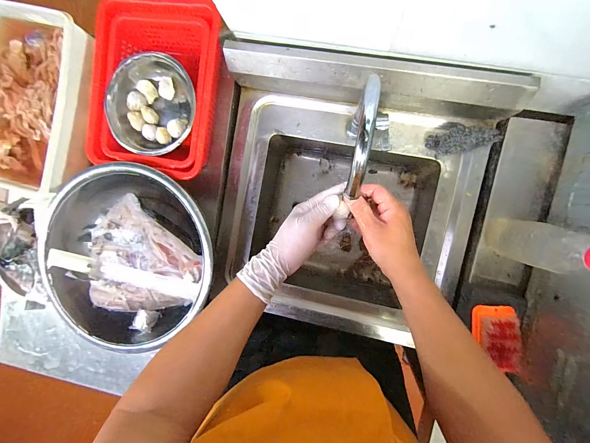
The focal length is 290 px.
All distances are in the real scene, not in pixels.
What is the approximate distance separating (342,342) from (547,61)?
583 millimetres

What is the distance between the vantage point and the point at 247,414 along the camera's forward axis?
0.30 m

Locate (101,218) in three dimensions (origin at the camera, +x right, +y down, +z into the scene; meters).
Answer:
(-0.386, -0.007, 0.585)

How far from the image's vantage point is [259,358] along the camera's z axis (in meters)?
0.58

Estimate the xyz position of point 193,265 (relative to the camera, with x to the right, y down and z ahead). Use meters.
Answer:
(-0.196, 0.085, 0.565)

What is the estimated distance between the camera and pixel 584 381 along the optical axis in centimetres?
38.2

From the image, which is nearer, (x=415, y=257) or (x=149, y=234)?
(x=415, y=257)

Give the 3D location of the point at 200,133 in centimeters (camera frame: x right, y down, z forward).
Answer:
(-16.7, -15.5, 51.9)

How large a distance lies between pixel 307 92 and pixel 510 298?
536 millimetres

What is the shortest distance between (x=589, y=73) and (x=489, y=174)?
189 mm

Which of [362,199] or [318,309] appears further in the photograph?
[318,309]

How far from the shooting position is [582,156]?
0.46 m

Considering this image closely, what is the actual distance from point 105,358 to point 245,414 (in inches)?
22.23

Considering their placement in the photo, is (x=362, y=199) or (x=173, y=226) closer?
(x=362, y=199)

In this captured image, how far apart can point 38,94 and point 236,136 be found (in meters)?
0.41

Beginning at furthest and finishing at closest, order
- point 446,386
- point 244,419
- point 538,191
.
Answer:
point 538,191 → point 446,386 → point 244,419

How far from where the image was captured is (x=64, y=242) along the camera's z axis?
597mm

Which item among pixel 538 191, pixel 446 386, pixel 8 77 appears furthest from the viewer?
pixel 8 77

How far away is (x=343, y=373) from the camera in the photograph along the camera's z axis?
37.5 cm

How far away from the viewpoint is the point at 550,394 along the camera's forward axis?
16.66 inches

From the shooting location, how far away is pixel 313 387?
1.083 ft

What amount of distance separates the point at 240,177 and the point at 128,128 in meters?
0.23

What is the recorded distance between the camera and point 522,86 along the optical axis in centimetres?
44.3
